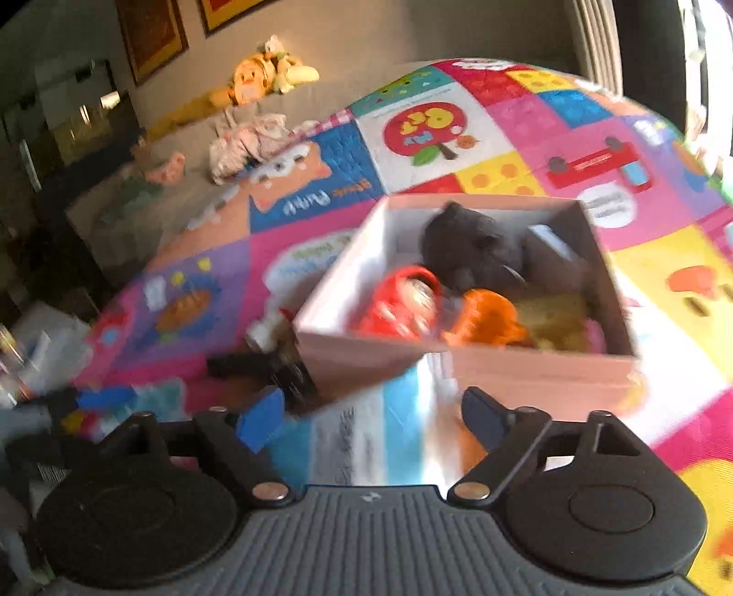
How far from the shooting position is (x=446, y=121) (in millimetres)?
449

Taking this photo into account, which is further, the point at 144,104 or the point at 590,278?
the point at 144,104

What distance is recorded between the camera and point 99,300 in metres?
1.555

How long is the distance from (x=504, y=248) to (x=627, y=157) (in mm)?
310

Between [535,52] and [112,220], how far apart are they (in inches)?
78.36

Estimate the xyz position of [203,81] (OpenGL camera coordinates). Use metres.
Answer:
(-0.942, 1.283, -1.437)

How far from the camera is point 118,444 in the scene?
0.065m

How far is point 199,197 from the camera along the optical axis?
1.113 m

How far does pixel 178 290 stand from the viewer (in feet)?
1.330

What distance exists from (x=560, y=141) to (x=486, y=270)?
0.296 meters

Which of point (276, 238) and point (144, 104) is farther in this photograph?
point (144, 104)

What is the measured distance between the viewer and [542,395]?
0.145 m

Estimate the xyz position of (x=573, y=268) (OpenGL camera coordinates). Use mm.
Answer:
(148, 30, -217)

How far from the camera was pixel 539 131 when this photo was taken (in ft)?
1.287

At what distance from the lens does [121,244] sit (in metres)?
1.268

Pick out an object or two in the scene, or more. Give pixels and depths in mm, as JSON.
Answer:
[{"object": "box", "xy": [458, 372], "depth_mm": 160}]

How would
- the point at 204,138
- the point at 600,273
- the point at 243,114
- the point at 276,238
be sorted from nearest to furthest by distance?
the point at 600,273
the point at 276,238
the point at 243,114
the point at 204,138

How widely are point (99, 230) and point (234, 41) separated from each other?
1.213 m
